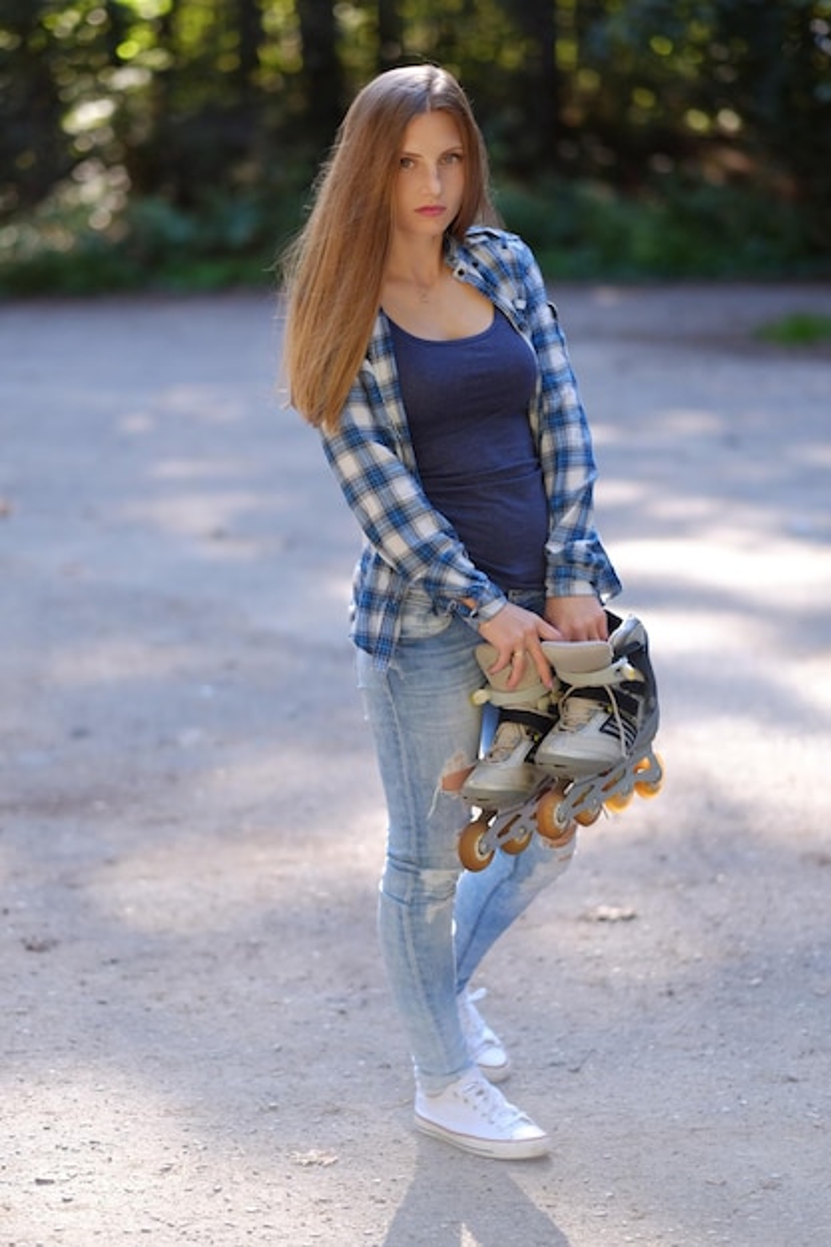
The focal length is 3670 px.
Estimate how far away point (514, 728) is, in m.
5.898
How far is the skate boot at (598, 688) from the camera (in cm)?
585.2
